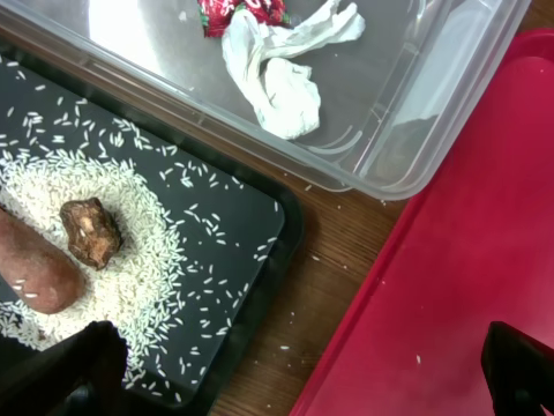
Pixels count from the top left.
How far to go forward till I'm level with the black tray @ (246, 208) in inches? 6.3 inches.
Should the jaws be shifted right to match up with the black tray @ (246, 208)? No.
